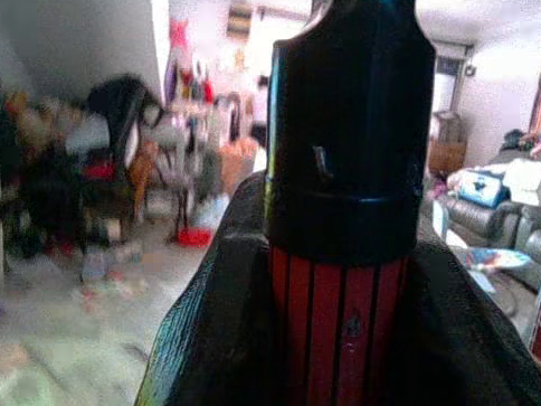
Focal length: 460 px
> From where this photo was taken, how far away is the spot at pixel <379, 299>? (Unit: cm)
6 cm.
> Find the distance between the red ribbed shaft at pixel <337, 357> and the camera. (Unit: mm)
66 mm.
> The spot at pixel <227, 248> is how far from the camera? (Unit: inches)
3 in.
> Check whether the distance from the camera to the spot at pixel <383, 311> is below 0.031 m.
No.
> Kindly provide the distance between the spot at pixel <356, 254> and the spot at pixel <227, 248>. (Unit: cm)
2 cm.
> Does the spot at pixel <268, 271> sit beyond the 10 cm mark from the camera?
No.
